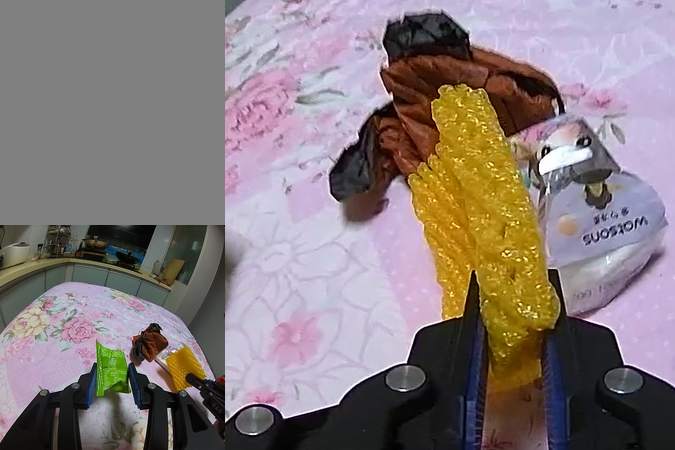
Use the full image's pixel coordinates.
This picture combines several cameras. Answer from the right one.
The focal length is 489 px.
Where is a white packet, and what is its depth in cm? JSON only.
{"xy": [598, 226], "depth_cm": 15.5}
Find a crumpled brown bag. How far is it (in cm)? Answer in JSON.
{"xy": [411, 82], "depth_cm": 19.6}
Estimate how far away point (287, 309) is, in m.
0.173
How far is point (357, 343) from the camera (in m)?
0.159
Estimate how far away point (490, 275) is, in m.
0.099
